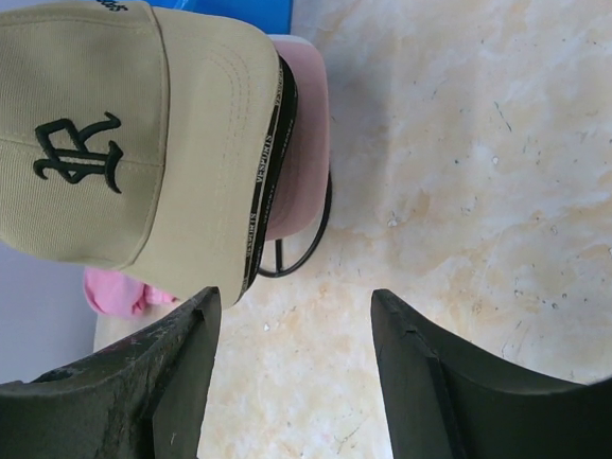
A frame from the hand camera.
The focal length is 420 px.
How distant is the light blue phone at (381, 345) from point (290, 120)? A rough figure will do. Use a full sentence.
No light blue phone in view, so I can't say.
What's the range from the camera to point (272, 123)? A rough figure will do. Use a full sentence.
Seen from the camera, point (272, 123) lies at a depth of 19 cm.
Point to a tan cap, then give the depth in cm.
(95, 139), 22 cm
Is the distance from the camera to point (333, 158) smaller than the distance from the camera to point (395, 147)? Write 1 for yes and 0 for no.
0
